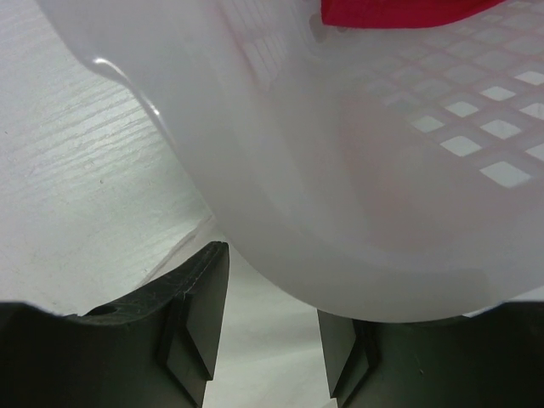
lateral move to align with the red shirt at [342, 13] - Right by 3 centimetres
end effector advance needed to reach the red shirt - 5 centimetres
